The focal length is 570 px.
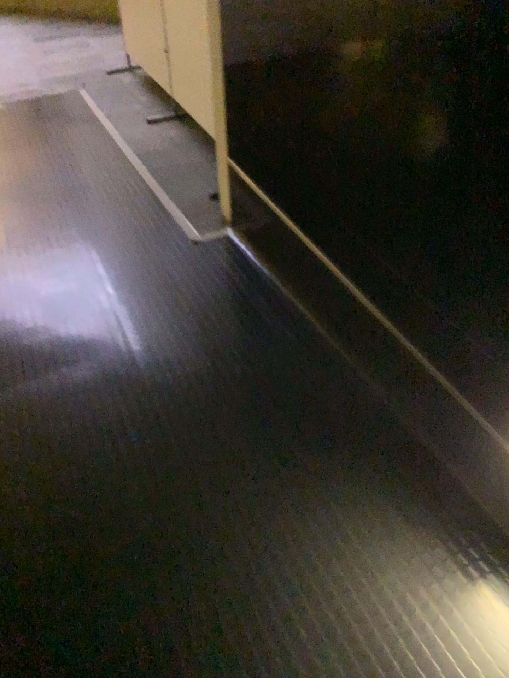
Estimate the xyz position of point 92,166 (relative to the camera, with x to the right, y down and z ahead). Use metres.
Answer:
(-0.95, -0.98, 3.36)

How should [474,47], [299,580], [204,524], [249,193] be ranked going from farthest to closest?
[249,193] > [204,524] > [299,580] > [474,47]

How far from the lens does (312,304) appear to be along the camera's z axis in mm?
2014

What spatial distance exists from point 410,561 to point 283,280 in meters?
1.14

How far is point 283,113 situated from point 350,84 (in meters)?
0.43

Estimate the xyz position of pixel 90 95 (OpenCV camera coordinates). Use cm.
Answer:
(-127, -185, 443)

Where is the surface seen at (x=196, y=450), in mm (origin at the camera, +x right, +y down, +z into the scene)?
(-162, 336, 1607)

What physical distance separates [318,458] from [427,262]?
606 millimetres

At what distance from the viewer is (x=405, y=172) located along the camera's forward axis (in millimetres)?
1303

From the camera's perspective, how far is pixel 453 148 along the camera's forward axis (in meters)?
1.13

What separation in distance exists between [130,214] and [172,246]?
15.7 inches

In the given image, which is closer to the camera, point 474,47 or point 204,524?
point 474,47

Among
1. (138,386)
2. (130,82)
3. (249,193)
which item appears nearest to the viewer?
(138,386)

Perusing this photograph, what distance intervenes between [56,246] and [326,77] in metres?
1.55

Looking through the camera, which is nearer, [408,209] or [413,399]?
[408,209]

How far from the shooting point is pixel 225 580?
4.27ft

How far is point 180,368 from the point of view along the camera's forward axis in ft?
6.16

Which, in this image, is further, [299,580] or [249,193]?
[249,193]

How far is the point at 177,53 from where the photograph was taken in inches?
139

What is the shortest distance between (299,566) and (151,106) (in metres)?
3.83

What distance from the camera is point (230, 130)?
225 cm

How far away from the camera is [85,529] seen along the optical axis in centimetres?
142

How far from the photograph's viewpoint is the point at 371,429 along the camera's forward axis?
5.38 feet
